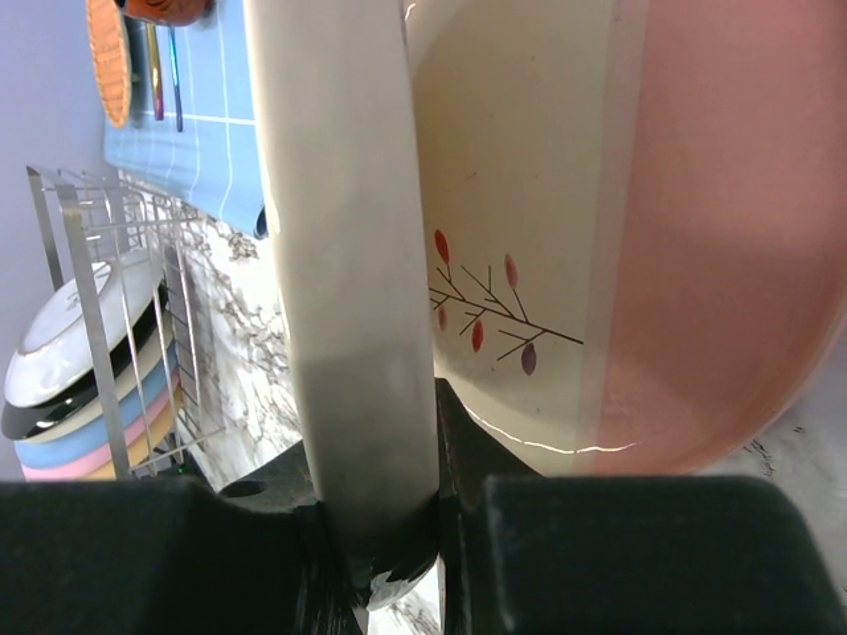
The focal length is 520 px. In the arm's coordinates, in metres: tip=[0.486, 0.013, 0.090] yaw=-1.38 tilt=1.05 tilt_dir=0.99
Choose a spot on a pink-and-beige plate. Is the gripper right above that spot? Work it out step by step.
Pink-and-beige plate: at (633, 159)
Spot straight below the gripper: (546, 349)
Offset right in the image ≈ 0.029 m
Offset up in the image ≈ 0.064 m
Image right, in the arm's axes = (cos(yaw), sin(yaw)) = (cos(-1.38), sin(-1.38)) = (0.190, -0.982)
Image up, in the arm's axes = (-sin(yaw), cos(yaw)) = (0.982, 0.190)
Move = offset right × image right + offset up × image up = 0.029 × (0.190, -0.982) + 0.064 × (0.982, 0.190) = (0.068, -0.016) m
Goal = tip + move = (0.486, 0.013) + (0.068, -0.016) = (0.554, -0.003) m
Distance to move = √(0.068² + (-0.016)²) = 0.070 m
Lined up (within 0.02 m)? 0.070 ≥ 0.02, so no
